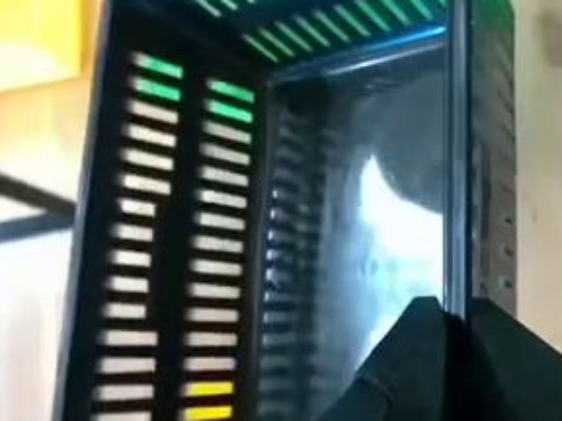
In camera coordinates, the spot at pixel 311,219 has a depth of one hundred ninety-two millimetres.
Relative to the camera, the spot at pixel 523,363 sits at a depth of seventy-four millimetres.
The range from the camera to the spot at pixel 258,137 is two hundred seven millimetres.
